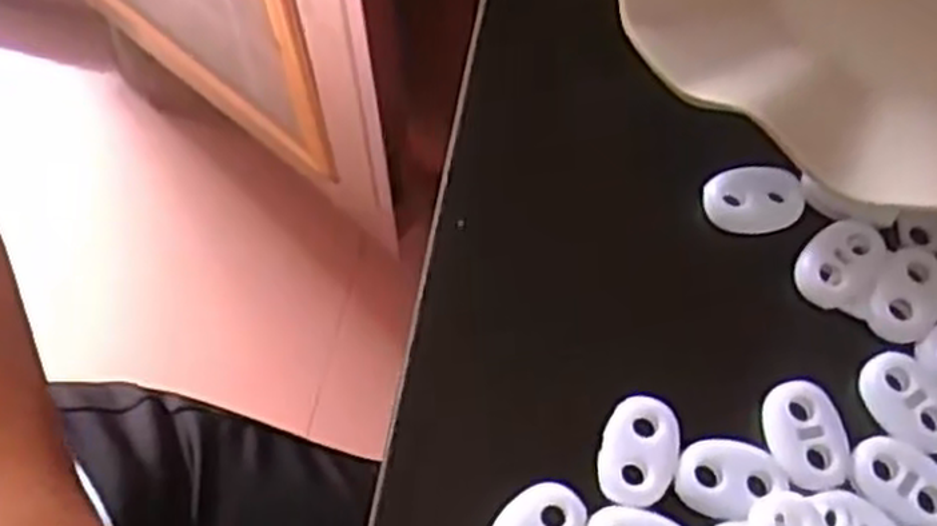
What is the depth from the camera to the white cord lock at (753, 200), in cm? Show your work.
Edges: (701, 201), (805, 201)
Real size across the line of sight ≈ 2.4 cm
Apparent size = 805 − 701 = 104 px
Focal length ≈ 990 px
Depth = focal length × real size ÷ apparent size = 990 × 2.4 ÷ 104 = 22.8 cm
